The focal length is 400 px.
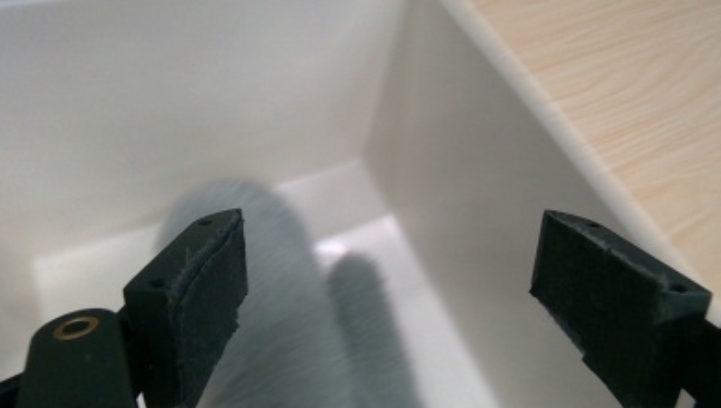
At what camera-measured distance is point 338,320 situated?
233mm

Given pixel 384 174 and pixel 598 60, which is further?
pixel 598 60

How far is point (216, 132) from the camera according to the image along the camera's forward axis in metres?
0.21

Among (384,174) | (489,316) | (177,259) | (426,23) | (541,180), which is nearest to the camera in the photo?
(177,259)

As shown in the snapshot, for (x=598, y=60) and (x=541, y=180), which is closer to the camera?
(x=541, y=180)

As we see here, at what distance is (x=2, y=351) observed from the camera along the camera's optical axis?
192mm

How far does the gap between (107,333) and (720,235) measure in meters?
0.40

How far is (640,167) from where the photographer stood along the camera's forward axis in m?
0.33

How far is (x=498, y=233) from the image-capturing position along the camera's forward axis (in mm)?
197

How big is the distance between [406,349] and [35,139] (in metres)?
0.21

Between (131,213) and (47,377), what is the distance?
202 mm

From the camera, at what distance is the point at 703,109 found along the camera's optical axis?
37.7 cm

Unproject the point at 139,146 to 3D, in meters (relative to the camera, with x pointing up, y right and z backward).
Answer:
(0.028, -0.109, -0.195)

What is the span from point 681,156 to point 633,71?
0.327 ft

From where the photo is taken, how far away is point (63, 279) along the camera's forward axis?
0.722ft

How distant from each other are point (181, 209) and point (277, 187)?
0.06 metres

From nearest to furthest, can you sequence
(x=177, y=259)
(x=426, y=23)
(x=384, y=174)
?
(x=177, y=259)
(x=426, y=23)
(x=384, y=174)

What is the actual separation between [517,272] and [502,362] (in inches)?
2.30

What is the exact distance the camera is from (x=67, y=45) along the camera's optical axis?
143 mm

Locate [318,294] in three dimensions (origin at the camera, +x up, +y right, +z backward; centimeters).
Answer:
(-5.2, -2.4, -22.8)

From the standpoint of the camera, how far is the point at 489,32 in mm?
380

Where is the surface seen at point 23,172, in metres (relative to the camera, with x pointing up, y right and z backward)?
(0.014, -0.152, -0.177)
